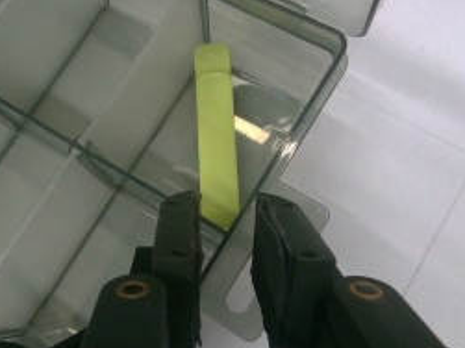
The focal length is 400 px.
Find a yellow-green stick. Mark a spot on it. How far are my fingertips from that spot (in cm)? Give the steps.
Where the fingertips would meet: pixel (225, 241), depth ≈ 11.2 cm
Yellow-green stick: pixel (215, 126), depth ≈ 14.0 cm
Forward = object depth - fingertip depth = 14.0 - 11.2 = 2.8 cm
Right of the fingertips ≈ -0.1 cm
Down from the fingertips ≈ -3.8 cm
Distance = sqrt(forward^2 + right^2 + down^2) = sqrt(2.8^2 + (-0.1)^2 + (-3.8)^2) = 4.7 cm
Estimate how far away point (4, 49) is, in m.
0.133
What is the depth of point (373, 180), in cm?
14.3
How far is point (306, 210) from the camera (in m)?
0.093
